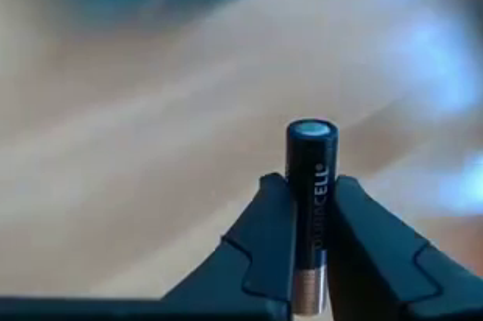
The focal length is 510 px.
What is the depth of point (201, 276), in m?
0.065
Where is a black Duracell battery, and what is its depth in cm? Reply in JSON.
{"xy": [310, 141], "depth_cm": 9.3}
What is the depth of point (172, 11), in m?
0.343
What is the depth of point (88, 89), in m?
0.297
